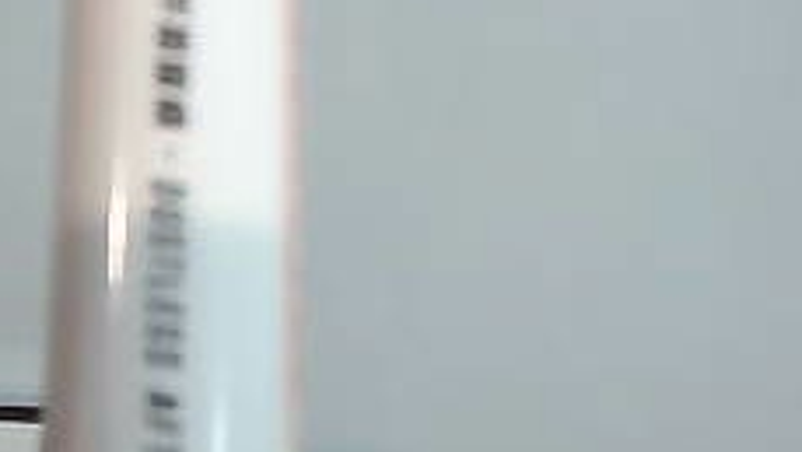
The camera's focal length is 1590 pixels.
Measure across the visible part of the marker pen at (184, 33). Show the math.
Real size ~ 1.3 cm
Edges: (71, 33), (288, 33)
Size in the image = 288 - 71 = 217 px
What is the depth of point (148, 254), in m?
0.086
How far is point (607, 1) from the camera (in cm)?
53.7
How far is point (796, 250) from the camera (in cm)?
59.6
